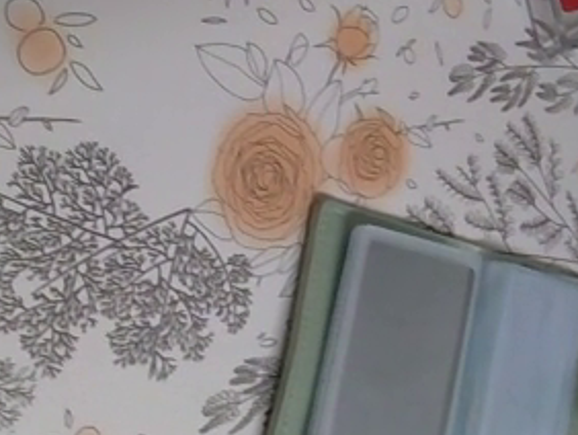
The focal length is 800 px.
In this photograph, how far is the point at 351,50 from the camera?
25.7 centimetres

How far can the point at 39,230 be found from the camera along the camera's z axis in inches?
7.78

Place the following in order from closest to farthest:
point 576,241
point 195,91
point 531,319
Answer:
point 195,91 < point 531,319 < point 576,241

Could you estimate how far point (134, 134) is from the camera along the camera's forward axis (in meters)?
0.212

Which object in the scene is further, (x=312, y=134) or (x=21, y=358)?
(x=312, y=134)

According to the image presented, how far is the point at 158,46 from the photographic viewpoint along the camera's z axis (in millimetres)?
215

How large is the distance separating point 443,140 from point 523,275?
0.057m

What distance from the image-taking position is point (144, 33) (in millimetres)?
212

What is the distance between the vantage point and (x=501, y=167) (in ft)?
0.997

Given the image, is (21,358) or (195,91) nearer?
(21,358)

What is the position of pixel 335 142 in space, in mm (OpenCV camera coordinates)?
(14, -24, 255)

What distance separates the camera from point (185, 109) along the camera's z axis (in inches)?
8.71

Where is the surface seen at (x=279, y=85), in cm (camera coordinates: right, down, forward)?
(-0.3, -4.0, 24.1)

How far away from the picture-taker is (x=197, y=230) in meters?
0.226

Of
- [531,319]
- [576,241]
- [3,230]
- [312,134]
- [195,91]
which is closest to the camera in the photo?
[3,230]

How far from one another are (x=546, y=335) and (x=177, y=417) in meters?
0.150

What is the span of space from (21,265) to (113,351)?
35 mm

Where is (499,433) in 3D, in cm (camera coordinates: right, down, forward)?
(7.4, 7.7, 29.4)

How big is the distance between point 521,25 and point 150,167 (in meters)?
0.165

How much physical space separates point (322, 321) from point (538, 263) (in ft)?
0.369

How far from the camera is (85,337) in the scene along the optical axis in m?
0.207

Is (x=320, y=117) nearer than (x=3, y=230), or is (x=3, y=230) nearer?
(x=3, y=230)
